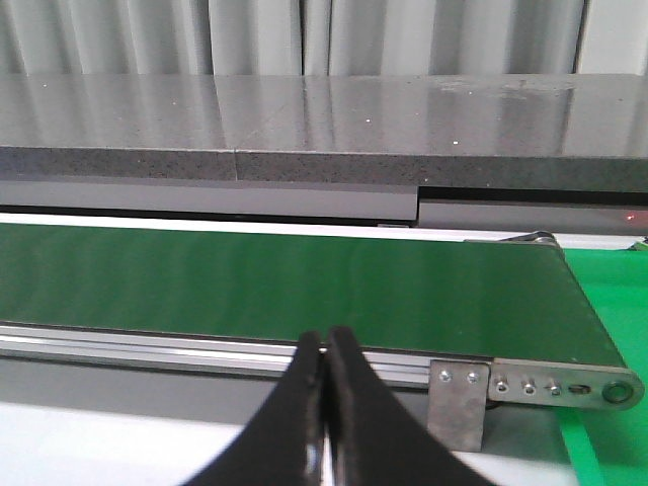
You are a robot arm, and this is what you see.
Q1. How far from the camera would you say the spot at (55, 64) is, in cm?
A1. Maybe 130.4 cm.

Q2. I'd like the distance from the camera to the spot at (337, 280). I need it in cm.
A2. Roughly 37.4 cm.

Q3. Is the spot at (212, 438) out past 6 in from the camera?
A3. Yes.

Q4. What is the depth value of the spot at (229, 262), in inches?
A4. That's 15.8 in.

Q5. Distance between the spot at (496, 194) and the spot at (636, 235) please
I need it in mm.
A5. Just about 163 mm.

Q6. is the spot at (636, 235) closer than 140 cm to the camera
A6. Yes.

